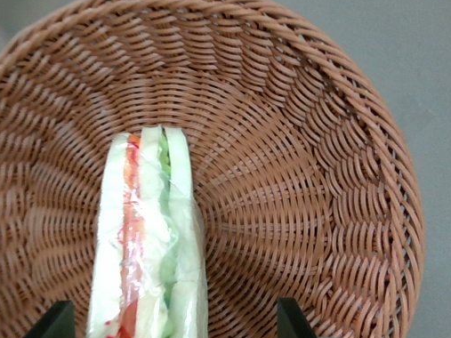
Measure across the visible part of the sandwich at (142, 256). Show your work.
True span ≈ 5.0 cm
Opposite edges: (95, 254), (203, 260)
Span in pixels = sqrt((203 - 95)^2 + (260 - 254)^2) = 108 px
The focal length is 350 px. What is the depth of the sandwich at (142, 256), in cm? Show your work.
Distance = focal length * true span / span in pixels = 350 * 5.0 / 108 = 16.2 cm
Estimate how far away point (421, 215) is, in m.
0.179
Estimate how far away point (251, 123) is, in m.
0.234
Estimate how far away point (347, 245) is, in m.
0.213
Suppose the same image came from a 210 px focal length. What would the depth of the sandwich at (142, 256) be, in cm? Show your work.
Distance = focal length * true span / span in pixels = 210 * 5.0 / 108 = 9.7 cm
